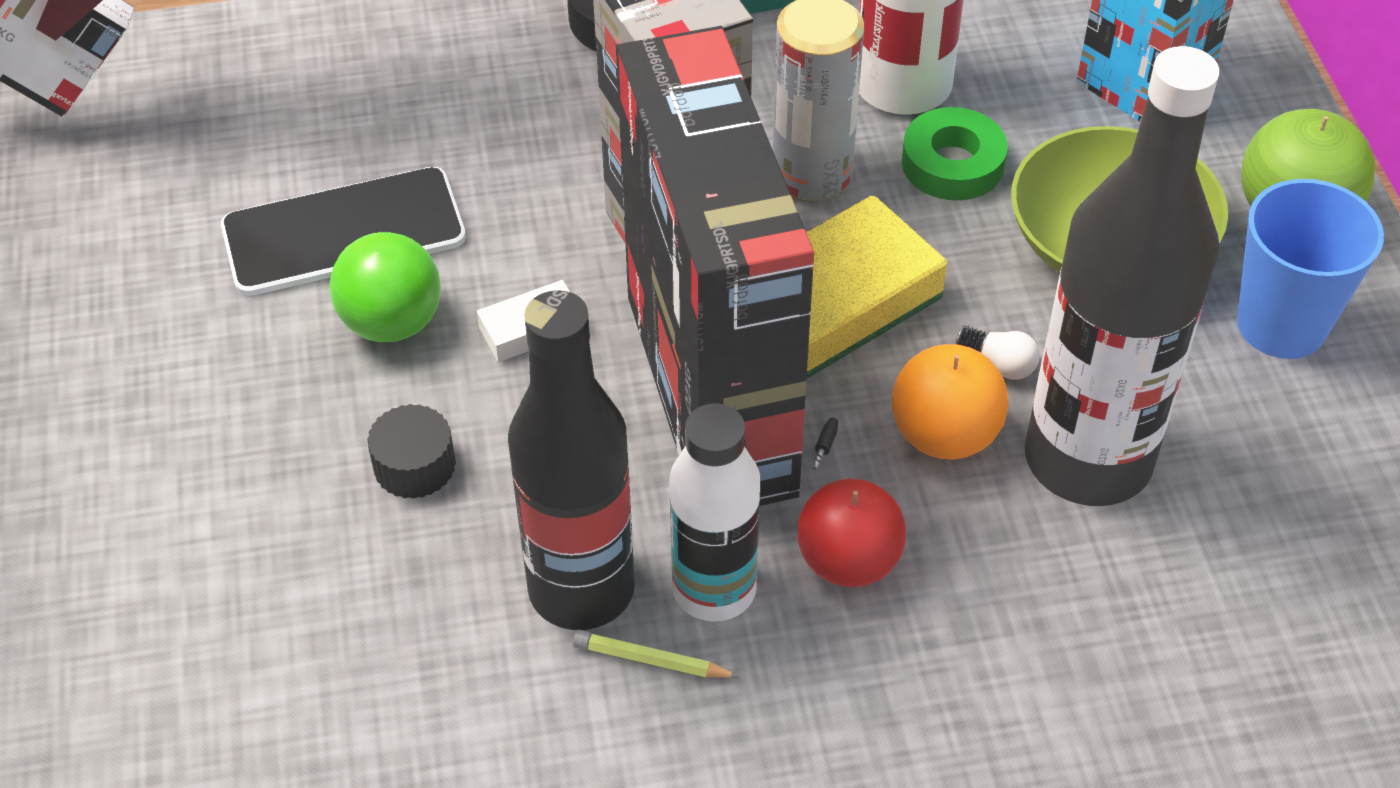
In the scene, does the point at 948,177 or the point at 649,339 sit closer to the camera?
the point at 649,339

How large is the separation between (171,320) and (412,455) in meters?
0.209

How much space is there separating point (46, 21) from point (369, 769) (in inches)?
21.02

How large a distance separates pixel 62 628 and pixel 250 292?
252 millimetres

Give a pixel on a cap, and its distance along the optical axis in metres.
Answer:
(411, 451), 1.129 metres

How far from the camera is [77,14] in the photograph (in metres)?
1.234

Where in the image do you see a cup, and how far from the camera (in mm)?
(1309, 240), 1202 mm

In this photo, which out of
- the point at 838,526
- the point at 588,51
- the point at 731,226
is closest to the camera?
the point at 731,226

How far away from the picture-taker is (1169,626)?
1.086m

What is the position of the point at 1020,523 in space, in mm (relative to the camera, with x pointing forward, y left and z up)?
(1130, -183, -74)

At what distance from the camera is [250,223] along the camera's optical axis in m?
1.267

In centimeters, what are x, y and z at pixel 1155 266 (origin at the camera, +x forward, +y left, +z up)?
(98.5, -22.7, 6.4)

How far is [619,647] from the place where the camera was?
106.8 centimetres

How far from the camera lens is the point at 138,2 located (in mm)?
2733

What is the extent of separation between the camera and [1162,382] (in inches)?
41.56

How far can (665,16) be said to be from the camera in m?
1.109

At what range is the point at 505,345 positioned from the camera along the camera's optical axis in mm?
1197

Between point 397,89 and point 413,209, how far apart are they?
0.124m

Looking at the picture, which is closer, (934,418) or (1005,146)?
(934,418)
